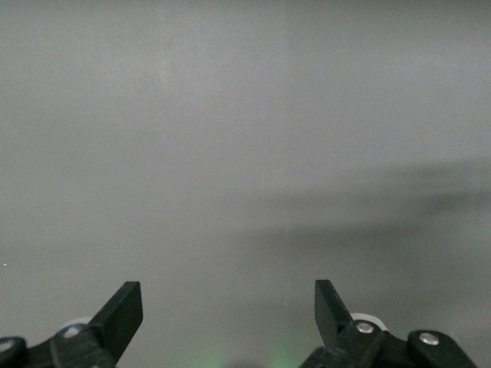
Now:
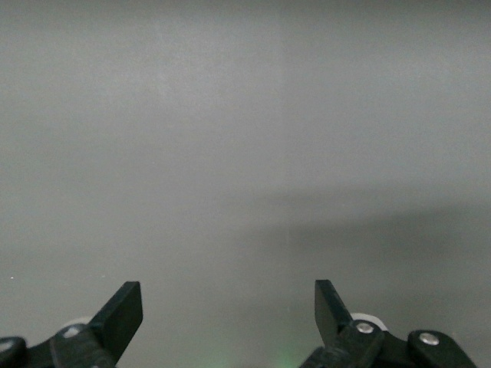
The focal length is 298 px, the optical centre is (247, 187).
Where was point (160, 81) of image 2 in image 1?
[161, 66]
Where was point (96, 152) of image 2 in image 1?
[94, 137]
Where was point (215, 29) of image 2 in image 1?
[219, 14]
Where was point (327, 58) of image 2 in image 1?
[332, 48]
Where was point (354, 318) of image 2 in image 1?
on the gripper
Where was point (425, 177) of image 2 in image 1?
[428, 173]
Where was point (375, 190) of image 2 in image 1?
[377, 185]
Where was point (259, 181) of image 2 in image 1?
[260, 172]
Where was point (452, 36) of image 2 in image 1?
[461, 29]
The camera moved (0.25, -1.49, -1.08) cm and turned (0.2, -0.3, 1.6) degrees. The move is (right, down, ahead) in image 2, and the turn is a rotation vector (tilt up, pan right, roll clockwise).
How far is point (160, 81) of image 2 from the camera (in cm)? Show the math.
Same point in image 1: (161, 66)
Lens distortion: small
With the camera's turn undone = (161, 66) rotated by (-0.2, 0.3, -1.6) degrees = (159, 70)
Shift in y = 70 - 81 = -11 px
Pixels from centre = 70 - 187 = -117 px
Depth = (focal length * move down - pixels from centre * move ahead) / shift = (298 * (-1.49) - (-117) * (-1.08)) / (-11) = (-444.02 - 126.36) / (-11) = -570.38 / (-11) = 51.9 cm
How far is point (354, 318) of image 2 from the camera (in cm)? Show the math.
Same point in image 1: it moves with the camera, so can't triangulate
Estimated depth: about 11.7 cm
